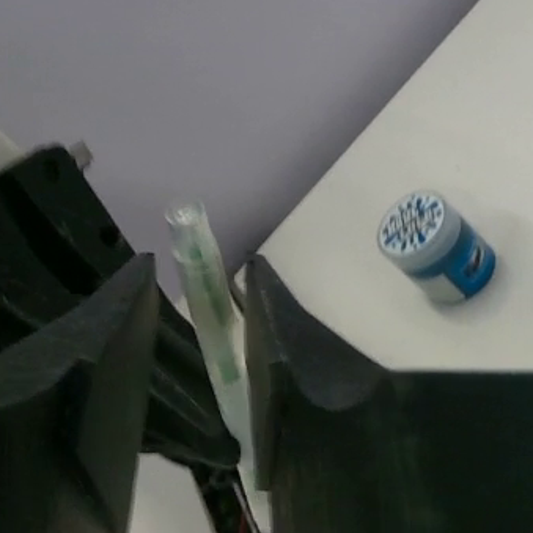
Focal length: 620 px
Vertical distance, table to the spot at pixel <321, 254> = 0.0 centimeters
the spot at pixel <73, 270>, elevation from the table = 31.6 centimeters
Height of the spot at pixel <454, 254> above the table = 4.5 centimeters
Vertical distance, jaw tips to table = 31.5 centimeters
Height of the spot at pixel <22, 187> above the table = 34.4 centimeters
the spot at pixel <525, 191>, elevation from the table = 0.0 centimeters
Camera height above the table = 38.3 centimeters
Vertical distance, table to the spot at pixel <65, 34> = 32.5 centimeters
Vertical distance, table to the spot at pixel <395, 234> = 6.9 centimeters
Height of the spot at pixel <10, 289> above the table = 33.1 centimeters
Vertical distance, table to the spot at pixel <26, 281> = 32.8 centimeters
